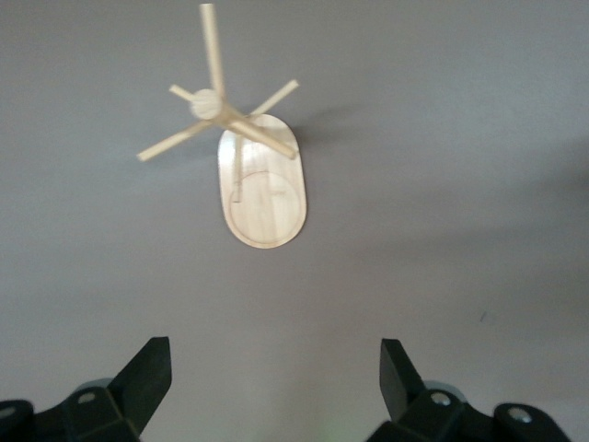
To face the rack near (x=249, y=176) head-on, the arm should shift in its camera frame up.
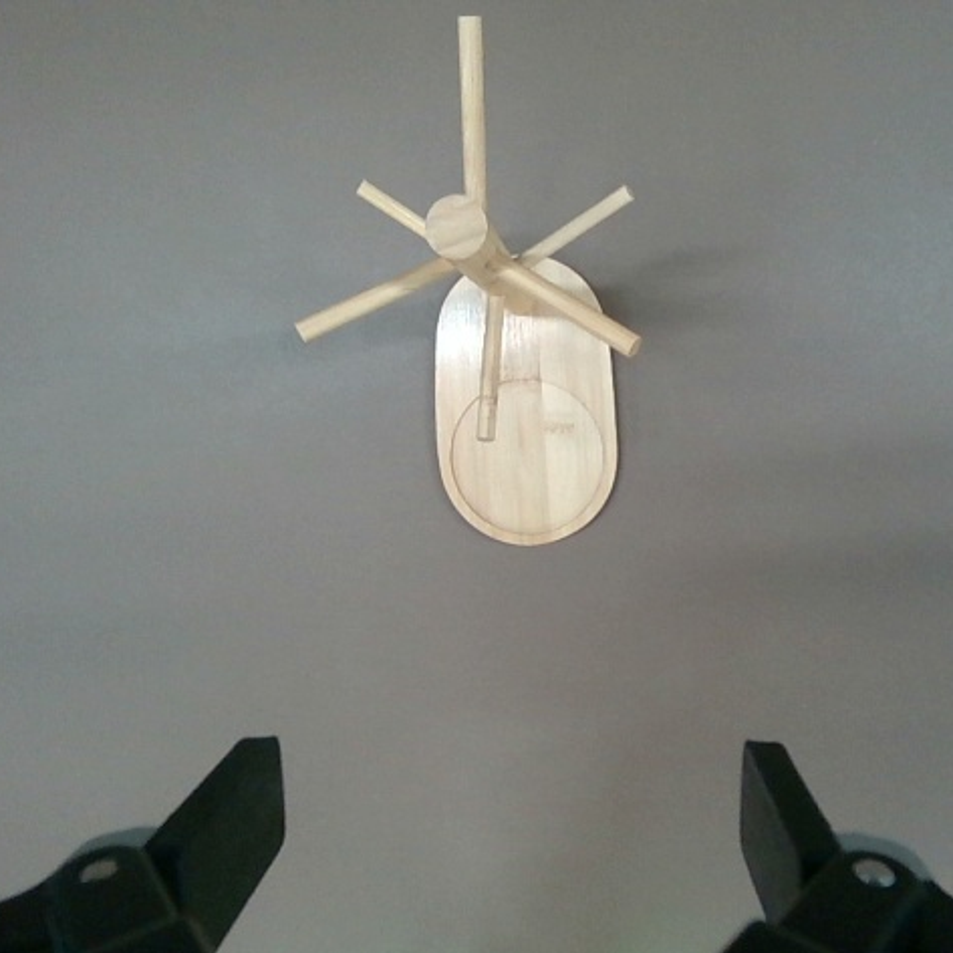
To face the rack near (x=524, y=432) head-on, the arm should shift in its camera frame up.
